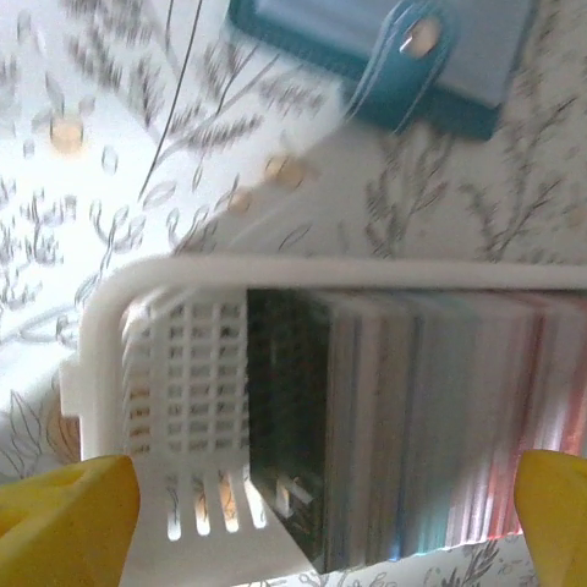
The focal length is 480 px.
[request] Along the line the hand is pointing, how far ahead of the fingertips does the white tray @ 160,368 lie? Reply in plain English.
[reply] The white tray @ 160,368 lies ahead of the gripper tips, along the gripper axis, by 7.0 centimeters.
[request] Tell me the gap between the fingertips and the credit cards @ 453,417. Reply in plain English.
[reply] The gap from the gripper tips to the credit cards @ 453,417 is around 6.2 centimeters.
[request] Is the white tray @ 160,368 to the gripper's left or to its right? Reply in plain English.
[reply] The side of the gripper that the white tray @ 160,368 is on is the left.
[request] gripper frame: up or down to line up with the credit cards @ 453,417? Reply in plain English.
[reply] To aim directly at the credit cards @ 453,417, the end effector must shift, in its own frame, down.
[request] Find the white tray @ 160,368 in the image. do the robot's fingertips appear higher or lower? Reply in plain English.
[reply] The robot's fingertips are lower in the image.
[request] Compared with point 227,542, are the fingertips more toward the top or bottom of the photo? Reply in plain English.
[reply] The fingertips are closer to the top edge than point 227,542.
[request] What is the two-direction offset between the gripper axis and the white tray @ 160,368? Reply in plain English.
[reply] The alignment correction needed for the white tray @ 160,368 in gripper coordinates is 5.6 centimeters left and 2.2 centimeters down.
